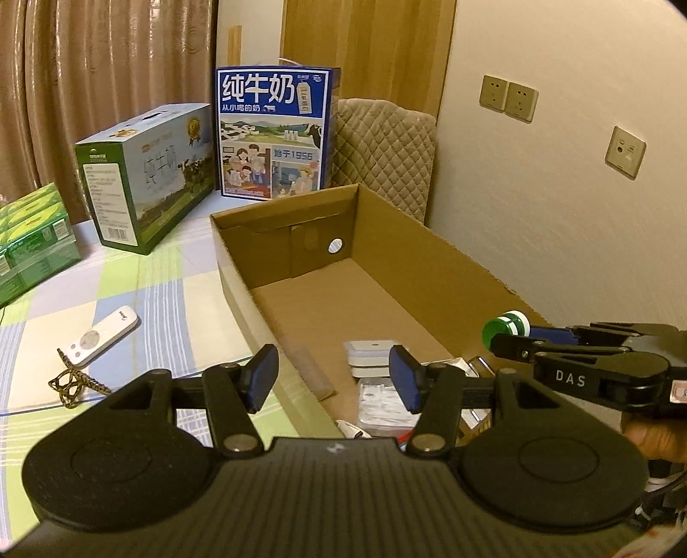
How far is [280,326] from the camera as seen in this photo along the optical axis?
390mm

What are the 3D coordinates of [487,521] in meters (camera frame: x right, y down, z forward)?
(0.025, 0.042, 0.037)

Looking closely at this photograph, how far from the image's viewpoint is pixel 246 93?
506 mm

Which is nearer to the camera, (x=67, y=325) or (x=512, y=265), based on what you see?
(x=67, y=325)

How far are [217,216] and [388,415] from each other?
279mm

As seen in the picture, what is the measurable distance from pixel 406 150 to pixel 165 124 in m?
0.59

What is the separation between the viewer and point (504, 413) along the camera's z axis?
66 mm

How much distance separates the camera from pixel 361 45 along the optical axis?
611 millimetres

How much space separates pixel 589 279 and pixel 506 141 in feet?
1.32

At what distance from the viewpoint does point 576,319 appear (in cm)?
63.5

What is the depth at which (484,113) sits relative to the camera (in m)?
0.72

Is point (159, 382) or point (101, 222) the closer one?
point (159, 382)

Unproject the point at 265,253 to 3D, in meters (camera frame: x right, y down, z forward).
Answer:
(-0.092, -0.027, 0.412)

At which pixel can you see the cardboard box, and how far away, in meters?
(430, 253), 0.361 meters

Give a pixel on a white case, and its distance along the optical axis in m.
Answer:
(371,353), 0.308 m

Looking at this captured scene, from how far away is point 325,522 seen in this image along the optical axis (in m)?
0.04

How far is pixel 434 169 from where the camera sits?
0.94 m

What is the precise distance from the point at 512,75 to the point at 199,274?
83.2 cm
